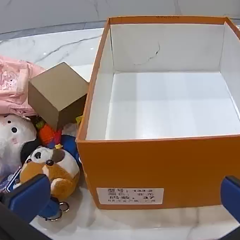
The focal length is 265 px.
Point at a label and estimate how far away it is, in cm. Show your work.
Pixel: (130, 197)
Edges: (97, 196), (163, 196)
Span in pixels = 163 - 97 = 66 px
Physical span ~ 7.0 cm
Depth = focal length * physical span / span in pixels = 265 * 7.0 / 66 = 28.1 cm
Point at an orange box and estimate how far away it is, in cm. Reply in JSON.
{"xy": [187, 162], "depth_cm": 23.6}
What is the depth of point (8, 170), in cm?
30.9
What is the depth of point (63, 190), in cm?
26.6
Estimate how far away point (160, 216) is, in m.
0.29
